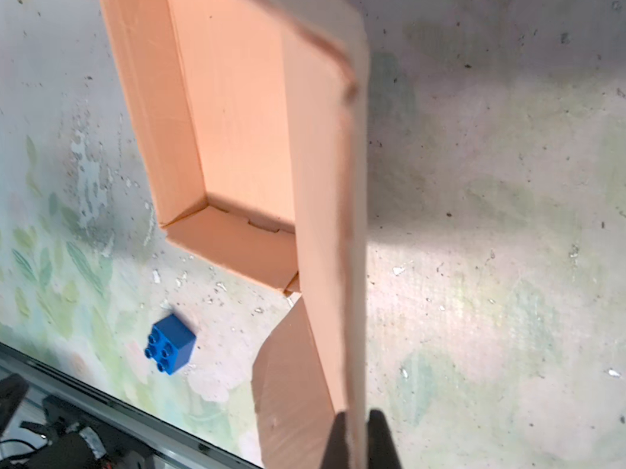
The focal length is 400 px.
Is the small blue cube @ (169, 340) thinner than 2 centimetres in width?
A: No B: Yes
A: No
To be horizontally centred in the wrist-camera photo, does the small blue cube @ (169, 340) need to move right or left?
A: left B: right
B: right
